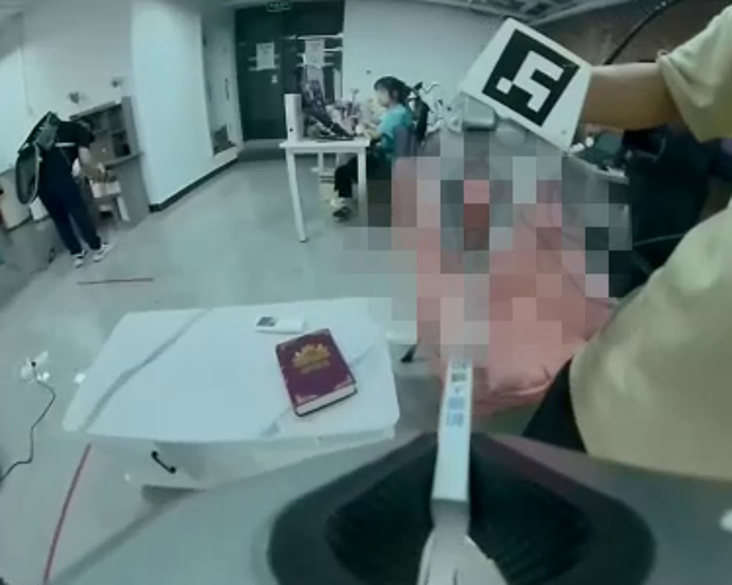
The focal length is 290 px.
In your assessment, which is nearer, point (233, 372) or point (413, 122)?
point (233, 372)

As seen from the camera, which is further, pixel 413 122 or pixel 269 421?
pixel 413 122

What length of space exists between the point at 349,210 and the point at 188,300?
61.35 inches

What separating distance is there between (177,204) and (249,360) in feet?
11.318

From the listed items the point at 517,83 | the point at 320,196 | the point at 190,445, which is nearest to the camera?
the point at 517,83

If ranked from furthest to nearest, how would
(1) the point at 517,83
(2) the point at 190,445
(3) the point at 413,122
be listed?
(3) the point at 413,122 → (2) the point at 190,445 → (1) the point at 517,83

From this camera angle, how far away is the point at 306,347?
0.826 m

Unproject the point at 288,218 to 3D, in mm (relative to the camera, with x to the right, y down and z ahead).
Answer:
(-746, -697, 2833)

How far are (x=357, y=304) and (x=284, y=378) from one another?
1.218 feet

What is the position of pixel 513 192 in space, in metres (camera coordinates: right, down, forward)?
(0.118, -0.084, 0.216)

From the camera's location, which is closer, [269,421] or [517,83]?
[517,83]

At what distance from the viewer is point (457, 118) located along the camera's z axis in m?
0.199

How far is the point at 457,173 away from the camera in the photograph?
224mm

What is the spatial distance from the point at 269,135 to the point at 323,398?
18.370 ft

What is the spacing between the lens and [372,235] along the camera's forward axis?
2.463m

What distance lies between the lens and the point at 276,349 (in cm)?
82.9

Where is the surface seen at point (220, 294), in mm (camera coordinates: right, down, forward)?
(-959, 13, 1947)

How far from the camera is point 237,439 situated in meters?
0.663

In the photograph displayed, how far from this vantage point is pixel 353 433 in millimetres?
667

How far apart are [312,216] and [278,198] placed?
71.2cm

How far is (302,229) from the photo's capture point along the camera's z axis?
7.630 feet

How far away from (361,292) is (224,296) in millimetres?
896

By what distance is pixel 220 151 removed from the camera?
14.567 feet
